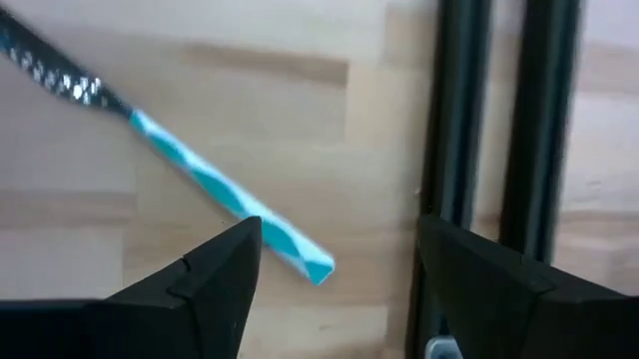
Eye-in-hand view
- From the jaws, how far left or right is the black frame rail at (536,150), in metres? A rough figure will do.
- Laterally, the black frame rail at (536,150) lies away from the gripper tips by 0.11 metres right.
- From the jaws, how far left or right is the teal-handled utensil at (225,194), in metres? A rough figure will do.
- Laterally, the teal-handled utensil at (225,194) lies away from the gripper tips by 0.06 metres left.
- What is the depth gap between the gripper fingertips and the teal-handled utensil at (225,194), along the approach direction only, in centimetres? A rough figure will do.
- The forward offset of the teal-handled utensil at (225,194) from the gripper's fingertips along the approach axis is 5 centimetres.
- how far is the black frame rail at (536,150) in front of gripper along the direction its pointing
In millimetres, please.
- The remaining forward travel before the fingers are even with the black frame rail at (536,150) is 81 millimetres.
